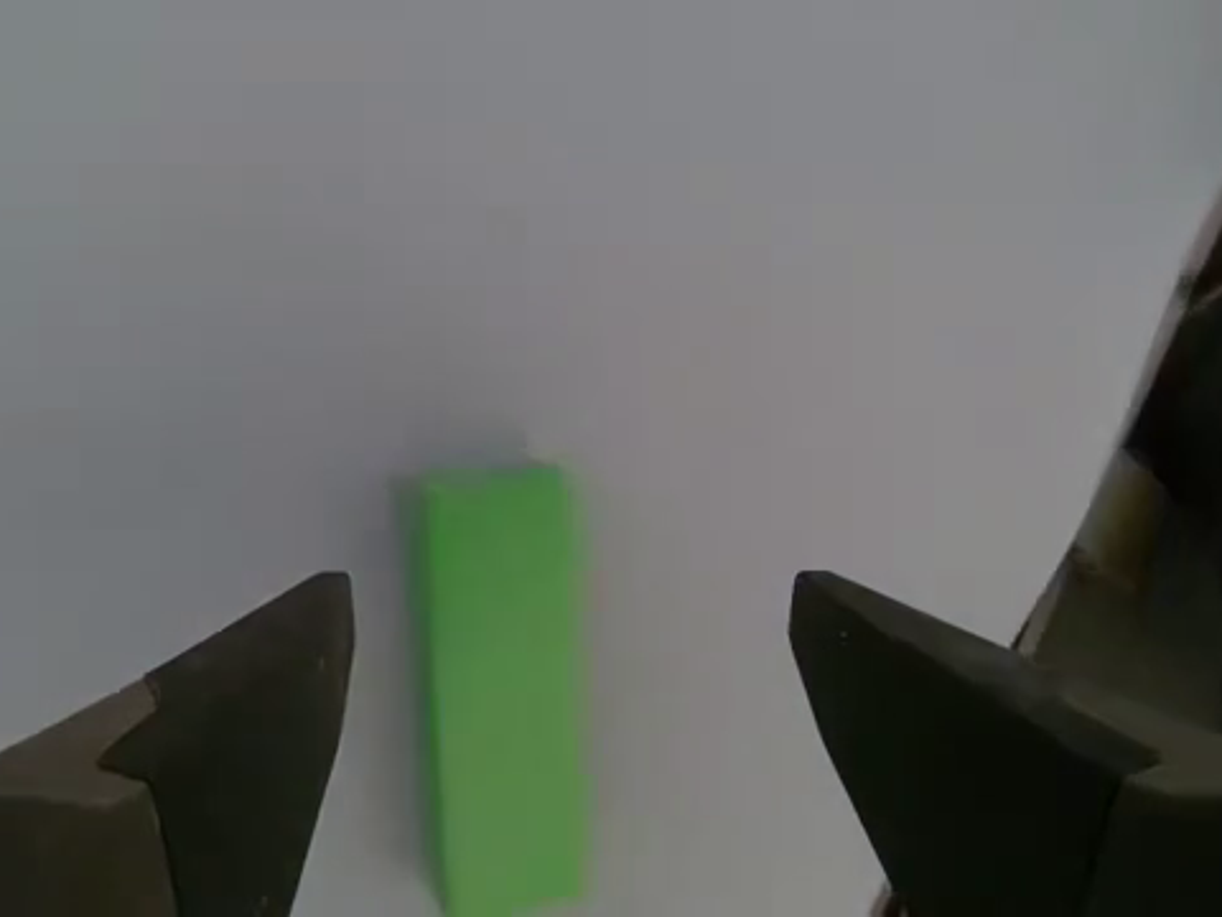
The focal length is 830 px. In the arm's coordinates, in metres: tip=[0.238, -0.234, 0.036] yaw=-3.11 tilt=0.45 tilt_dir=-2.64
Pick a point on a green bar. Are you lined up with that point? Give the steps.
Green bar: at (500, 686)
Going straight down, the gripper lands at: (480, 555)
Offset right in the picture ≈ 0.003 m
Offset up in the picture ≈ -0.024 m
Picture right, in the arm's axes = (cos(yaw), sin(yaw)) = (cos(-3.11), sin(-3.11)) = (-1.000, -0.032)
Picture up, in the arm's axes = (-sin(yaw), cos(yaw)) = (0.032, -1.000)
Move = offset right × picture right + offset up × picture up = 0.003 × (-1.000, -0.032) + (-0.024) × (0.032, -1.000) = (-0.004, 0.024) m
New position = tip + move = (0.238, -0.234) + (-0.004, 0.024) = (0.234, -0.210) m
Length of the move = √((-0.004)² + 0.024²) = 0.024 m
Lined up (within 0.02 m)? 0.024 ≥ 0.02, so no
